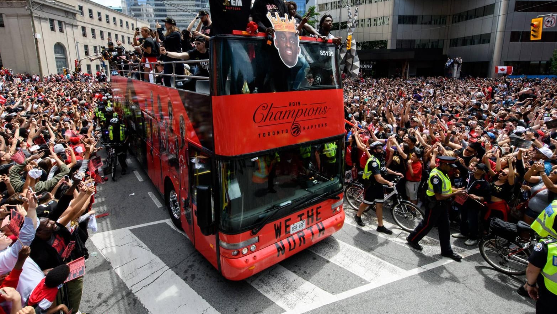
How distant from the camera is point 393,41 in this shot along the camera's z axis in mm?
51448

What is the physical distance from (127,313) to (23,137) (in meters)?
7.78

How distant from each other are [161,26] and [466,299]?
1291 centimetres

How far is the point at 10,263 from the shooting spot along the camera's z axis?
355 cm

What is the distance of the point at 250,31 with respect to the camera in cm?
462

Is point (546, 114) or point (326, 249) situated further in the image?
point (546, 114)

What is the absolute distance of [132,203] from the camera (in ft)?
29.8

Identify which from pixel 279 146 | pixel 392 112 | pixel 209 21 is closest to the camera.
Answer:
pixel 279 146

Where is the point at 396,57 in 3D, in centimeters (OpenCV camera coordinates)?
(1940, -1638, 4959)

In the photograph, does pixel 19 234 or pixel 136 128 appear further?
pixel 136 128

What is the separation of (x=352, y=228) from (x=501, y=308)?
322 cm

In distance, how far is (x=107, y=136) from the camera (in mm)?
11699

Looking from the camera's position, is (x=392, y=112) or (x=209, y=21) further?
(x=392, y=112)

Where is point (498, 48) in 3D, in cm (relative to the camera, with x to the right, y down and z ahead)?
(3302, -1634, 4478)

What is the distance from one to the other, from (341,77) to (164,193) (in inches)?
208

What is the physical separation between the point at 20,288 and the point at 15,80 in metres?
40.1

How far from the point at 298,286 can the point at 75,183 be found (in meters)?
4.08

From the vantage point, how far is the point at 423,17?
5134 cm

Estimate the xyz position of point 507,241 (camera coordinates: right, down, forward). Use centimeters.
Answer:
(435, 160, 582)

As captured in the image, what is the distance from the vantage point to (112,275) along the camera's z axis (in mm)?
5880

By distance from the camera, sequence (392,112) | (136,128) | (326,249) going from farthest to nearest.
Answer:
(392,112) → (136,128) → (326,249)

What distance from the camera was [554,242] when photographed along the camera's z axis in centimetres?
350

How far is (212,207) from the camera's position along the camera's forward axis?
194 inches
